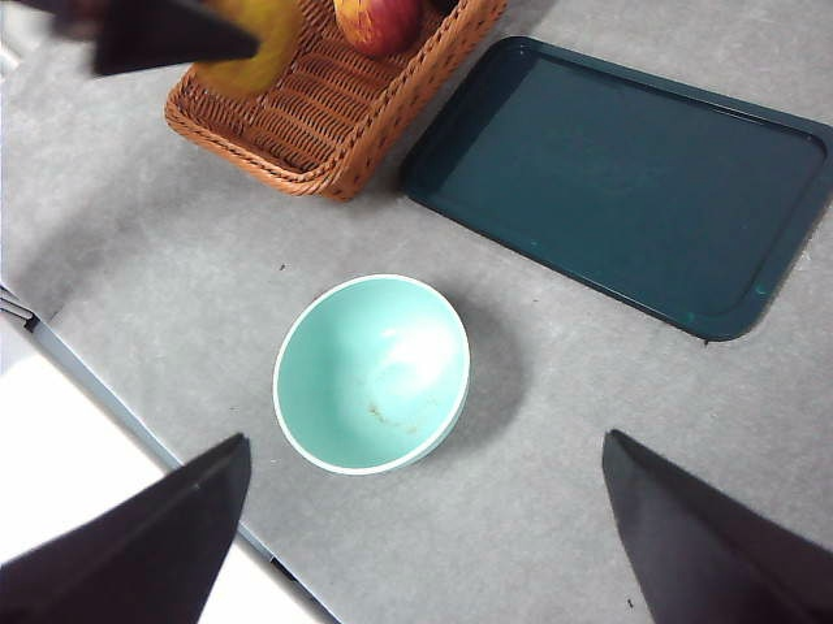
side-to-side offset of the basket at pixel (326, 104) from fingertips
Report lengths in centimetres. Around 8 cm to the left.
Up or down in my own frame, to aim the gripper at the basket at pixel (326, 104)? Shift up.
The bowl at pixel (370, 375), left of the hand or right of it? Pretty sure it's left.
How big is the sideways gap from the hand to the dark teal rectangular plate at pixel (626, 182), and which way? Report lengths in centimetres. Roughly 13 cm to the right.
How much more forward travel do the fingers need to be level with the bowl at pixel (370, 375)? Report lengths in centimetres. Around 25 cm forward.
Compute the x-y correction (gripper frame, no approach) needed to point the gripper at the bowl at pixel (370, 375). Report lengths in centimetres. Go 4 cm to the left and 11 cm down.
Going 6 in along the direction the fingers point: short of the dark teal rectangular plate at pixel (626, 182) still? Yes.
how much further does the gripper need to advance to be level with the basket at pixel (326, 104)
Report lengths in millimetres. 421 mm forward.
